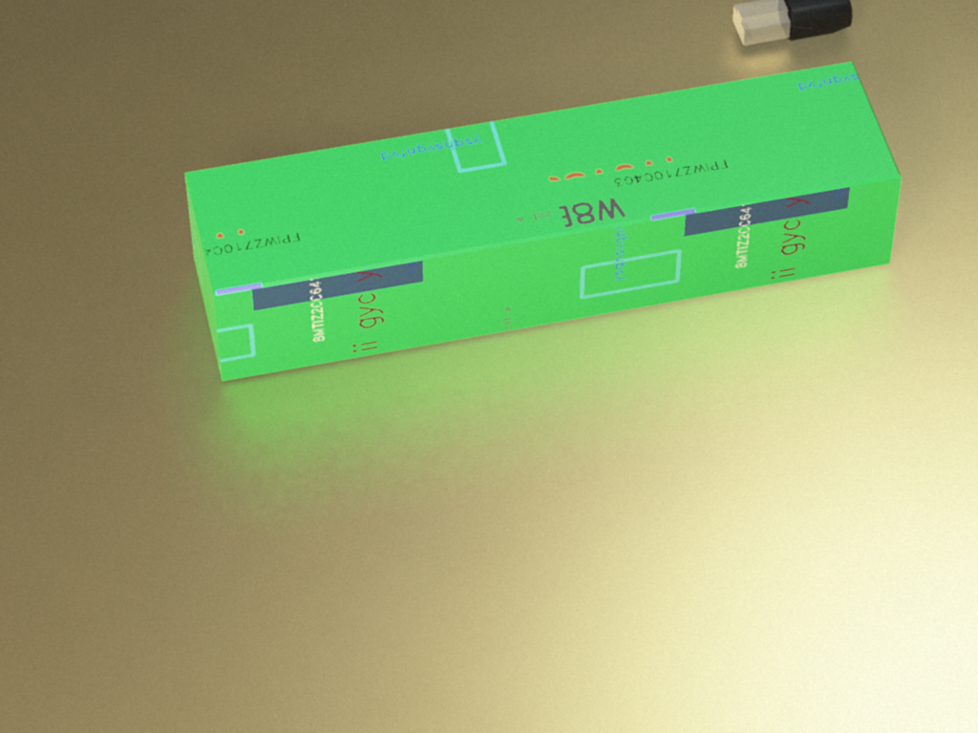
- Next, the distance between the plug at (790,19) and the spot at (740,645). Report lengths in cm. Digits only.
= 22.9
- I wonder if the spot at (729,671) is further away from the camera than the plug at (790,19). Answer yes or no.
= no
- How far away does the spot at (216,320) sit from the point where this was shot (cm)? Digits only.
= 90.9
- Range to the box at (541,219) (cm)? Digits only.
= 91.8
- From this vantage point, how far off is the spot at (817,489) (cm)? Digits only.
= 90.5
